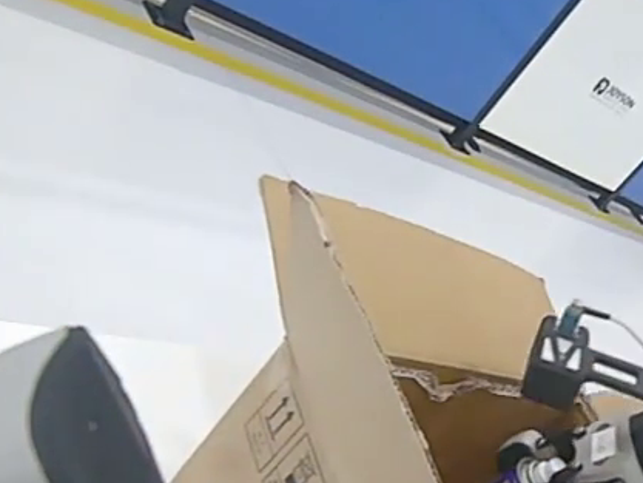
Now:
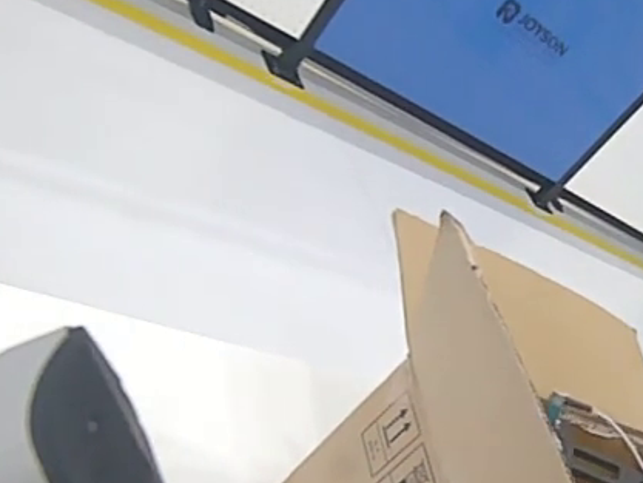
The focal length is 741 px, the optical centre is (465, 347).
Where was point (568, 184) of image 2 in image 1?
[483, 122]
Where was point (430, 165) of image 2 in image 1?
[338, 113]
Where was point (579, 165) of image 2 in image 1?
[492, 102]
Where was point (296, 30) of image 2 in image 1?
out of view
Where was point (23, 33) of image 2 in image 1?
out of view
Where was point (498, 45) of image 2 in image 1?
out of view
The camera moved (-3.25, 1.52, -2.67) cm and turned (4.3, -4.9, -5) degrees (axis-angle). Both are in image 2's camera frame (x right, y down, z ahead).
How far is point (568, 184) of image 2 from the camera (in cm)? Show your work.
Same point in image 1: (483, 122)
Lens distortion: small
With the camera's turn undone = (483, 122) rotated by (-4.3, 4.9, 5) degrees = (563, 185)
Shift in x = 563 - 568 = -5 px, too small to triangulate
Depth by eye: about 336.8 cm
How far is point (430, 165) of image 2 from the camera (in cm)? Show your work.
Same point in image 1: (338, 113)
Lens distortion: small
With the camera's turn undone = (338, 113) rotated by (-4.3, 4.9, 5) degrees = (422, 168)
Shift in x = 422 - 430 = -8 px, too small to triangulate
Depth by eye: about 281.5 cm
